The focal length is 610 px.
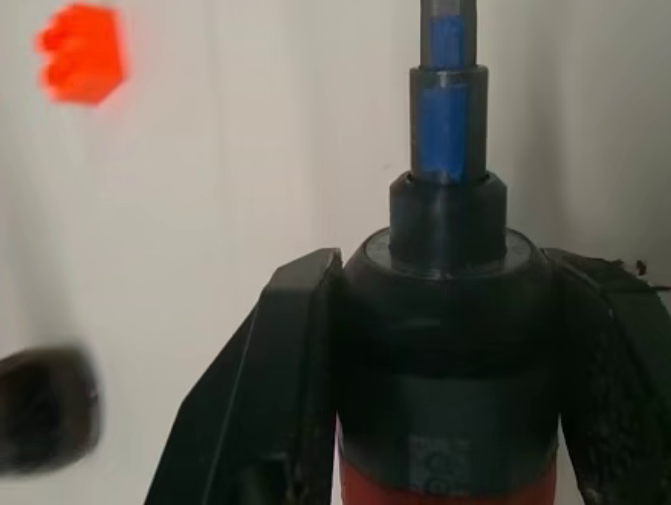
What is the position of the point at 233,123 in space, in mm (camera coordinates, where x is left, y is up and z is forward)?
(35, 44, 207)

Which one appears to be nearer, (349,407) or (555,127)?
(349,407)

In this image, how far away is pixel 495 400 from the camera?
0.248 ft

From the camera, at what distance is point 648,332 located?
0.065 meters

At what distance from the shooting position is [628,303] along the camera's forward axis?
2.73 inches

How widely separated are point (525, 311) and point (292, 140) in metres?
0.121

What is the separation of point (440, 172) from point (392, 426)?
0.111 ft

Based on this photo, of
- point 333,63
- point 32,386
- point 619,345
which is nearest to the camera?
point 619,345

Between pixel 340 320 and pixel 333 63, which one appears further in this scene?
pixel 333 63

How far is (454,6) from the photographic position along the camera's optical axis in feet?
0.245

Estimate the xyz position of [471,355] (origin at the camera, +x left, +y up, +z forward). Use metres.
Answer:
(-0.017, -0.013, 0.075)

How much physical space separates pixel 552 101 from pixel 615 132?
0.015m

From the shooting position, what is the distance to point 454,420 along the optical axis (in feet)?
0.250

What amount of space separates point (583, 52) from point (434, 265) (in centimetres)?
6.3

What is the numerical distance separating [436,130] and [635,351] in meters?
0.035

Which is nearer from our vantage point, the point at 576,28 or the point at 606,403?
the point at 606,403

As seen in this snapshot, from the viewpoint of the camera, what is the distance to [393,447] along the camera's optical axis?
81 mm

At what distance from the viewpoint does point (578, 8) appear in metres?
0.111

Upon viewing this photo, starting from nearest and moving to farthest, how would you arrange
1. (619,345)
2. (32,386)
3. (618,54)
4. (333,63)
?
(619,345), (618,54), (333,63), (32,386)

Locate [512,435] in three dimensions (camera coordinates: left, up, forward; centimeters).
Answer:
(-2.3, -2.3, 7.7)

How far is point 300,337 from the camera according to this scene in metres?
0.072

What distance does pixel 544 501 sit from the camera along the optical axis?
0.279 feet

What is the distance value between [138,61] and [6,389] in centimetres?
14.9
